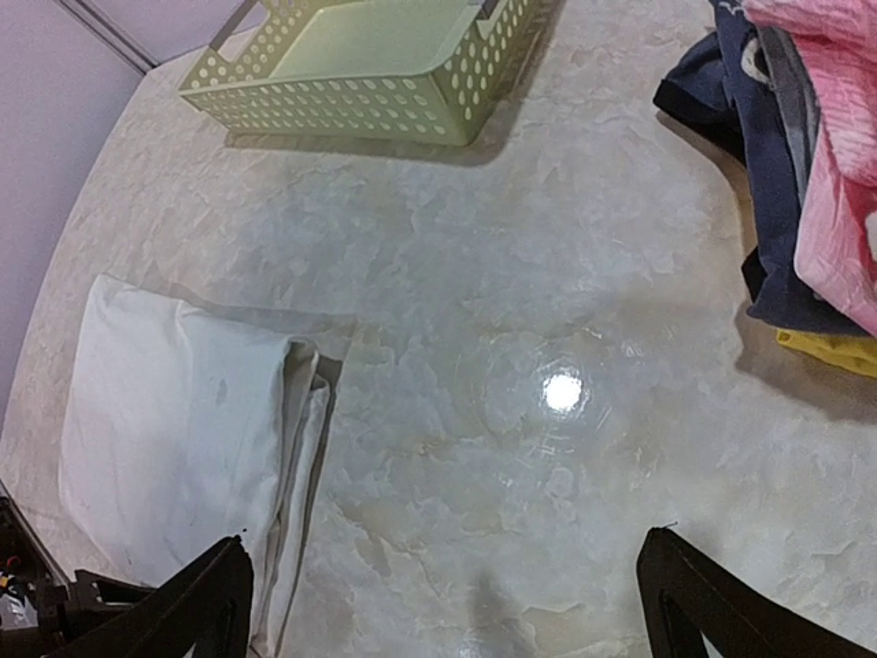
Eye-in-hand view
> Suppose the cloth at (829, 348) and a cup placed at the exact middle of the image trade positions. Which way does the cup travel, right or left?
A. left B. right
B
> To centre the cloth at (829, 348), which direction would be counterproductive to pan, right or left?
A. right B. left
B
